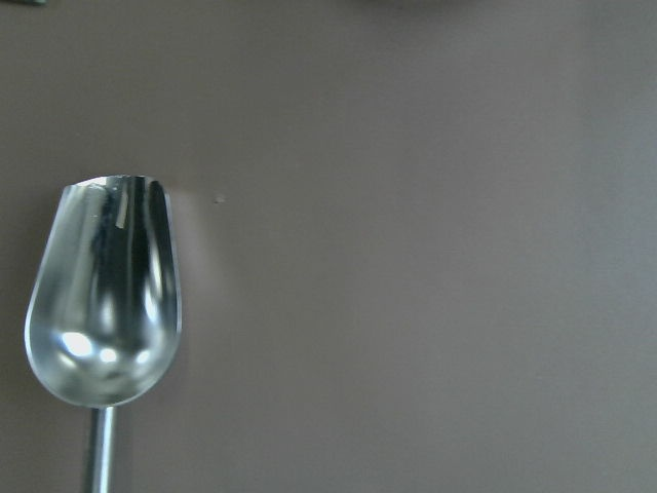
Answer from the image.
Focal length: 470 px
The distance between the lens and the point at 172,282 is 310 millimetres.
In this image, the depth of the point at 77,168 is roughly 320 millimetres.
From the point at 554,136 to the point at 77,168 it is 310 millimetres.
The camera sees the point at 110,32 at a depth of 312 millimetres.
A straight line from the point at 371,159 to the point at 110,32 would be 192 millimetres long.
